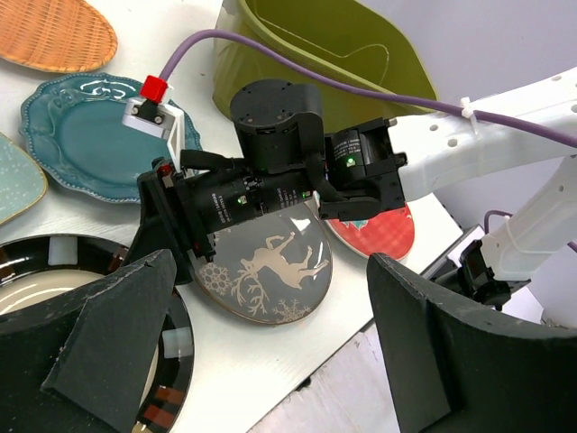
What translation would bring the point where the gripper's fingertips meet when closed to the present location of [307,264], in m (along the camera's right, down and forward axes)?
(0.042, 0.045, 0.340)

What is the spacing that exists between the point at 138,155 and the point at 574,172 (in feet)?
1.595

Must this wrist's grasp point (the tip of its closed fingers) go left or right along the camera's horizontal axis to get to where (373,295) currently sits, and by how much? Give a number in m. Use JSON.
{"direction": "right", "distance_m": 0.042}

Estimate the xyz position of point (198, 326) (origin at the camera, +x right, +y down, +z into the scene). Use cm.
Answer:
(-9.0, 11.5, 38.3)

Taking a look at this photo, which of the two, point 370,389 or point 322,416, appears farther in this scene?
point 370,389

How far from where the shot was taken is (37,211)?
35.9 centimetres

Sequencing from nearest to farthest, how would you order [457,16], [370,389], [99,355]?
[99,355] < [370,389] < [457,16]

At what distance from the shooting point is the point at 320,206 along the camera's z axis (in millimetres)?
307

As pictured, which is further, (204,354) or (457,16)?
(457,16)

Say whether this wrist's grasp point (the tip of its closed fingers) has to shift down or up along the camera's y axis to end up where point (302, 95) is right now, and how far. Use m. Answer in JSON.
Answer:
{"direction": "up", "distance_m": 0.108}

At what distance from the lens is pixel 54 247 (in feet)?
1.080

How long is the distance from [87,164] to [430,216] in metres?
0.623

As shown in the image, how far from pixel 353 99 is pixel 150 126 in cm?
33.5

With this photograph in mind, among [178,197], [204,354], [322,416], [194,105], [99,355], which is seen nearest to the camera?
[99,355]

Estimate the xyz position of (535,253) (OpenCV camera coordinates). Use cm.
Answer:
(31.9, 4.3, 43.9)

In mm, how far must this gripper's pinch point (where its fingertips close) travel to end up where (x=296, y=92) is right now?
158

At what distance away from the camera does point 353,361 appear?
45.6 centimetres

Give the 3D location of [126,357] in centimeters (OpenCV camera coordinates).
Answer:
(-4.7, 4.2, 10.7)

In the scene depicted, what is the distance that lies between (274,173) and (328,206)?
0.056 m

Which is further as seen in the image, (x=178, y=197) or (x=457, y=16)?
(x=457, y=16)

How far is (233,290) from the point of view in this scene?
0.418 metres

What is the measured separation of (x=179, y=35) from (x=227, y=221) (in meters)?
0.473

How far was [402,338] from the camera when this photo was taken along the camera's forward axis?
10.6 cm

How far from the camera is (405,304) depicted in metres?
0.104

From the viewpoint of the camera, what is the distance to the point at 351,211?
307 millimetres

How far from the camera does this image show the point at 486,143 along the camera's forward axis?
278 mm

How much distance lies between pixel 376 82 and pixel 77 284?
0.683 meters
